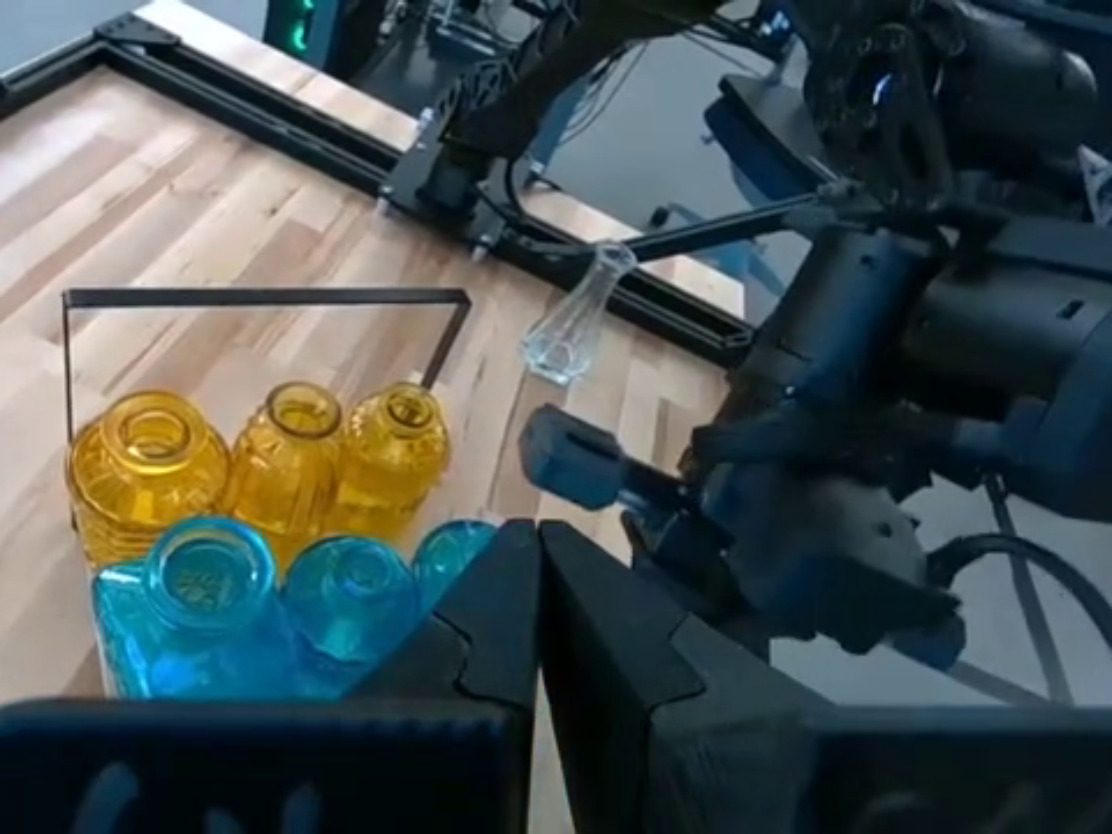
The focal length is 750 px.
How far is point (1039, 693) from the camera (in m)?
2.037
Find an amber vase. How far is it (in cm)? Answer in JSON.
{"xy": [149, 455], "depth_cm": 33.1}
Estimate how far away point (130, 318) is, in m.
0.554
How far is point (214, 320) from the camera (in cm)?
58.2
